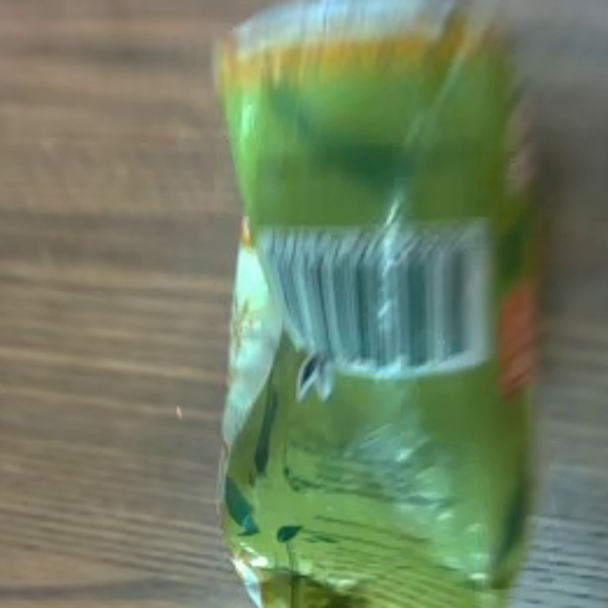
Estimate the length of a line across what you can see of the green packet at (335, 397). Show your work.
Real span: about 5.0 cm
Opposite edges: (229, 397), (527, 397)
Apparent span = 527 - 229 = 298 px
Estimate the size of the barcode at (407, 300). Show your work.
Real span: about 3.1 cm
Opposite edges: (282, 305), (487, 298)
Apparent span = sqrt((487 - 282)^2 + (305 - 298)^2) = 205 px
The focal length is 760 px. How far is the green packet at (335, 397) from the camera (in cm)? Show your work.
Depth = focal length * real span / apparent span = 760 * 5.0 / 298 = 12.8 cm
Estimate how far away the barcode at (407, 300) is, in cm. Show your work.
Depth = focal length * real span / apparent span = 760 * 3.1 / 205 = 11.5 cm
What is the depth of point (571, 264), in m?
0.145
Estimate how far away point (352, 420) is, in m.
0.116
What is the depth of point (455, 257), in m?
0.108
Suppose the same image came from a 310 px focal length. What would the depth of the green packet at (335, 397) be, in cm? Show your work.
Depth = focal length * real span / apparent span = 310 * 5.0 / 298 = 5.2 cm
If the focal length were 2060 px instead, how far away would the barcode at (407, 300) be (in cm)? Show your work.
Depth = focal length * real span / apparent span = 2060 * 3.1 / 205 = 31.2 cm
